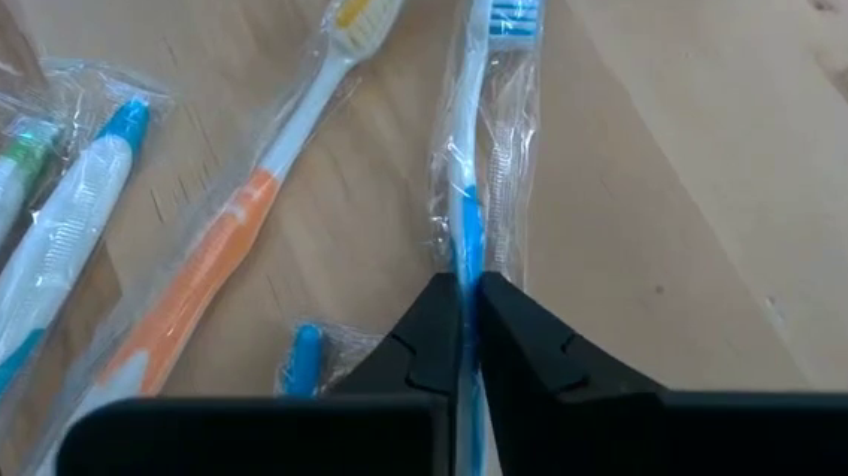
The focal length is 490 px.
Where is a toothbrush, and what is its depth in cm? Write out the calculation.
Position in the image: (47, 261)
Opposite edges: (5, 267), (63, 301)
Size in the image = sqrt((63 - 5)^2 + (301 - 267)^2) = 67 px
Real size ≈ 1.5 cm
Depth = focal length * real size / size in the image = 490 * 1.5 / 67 = 11.0 cm
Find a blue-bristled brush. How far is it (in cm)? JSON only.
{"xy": [503, 27], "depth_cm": 11.0}
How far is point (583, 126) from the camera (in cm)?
11.0
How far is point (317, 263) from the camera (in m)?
0.109
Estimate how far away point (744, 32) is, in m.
0.112
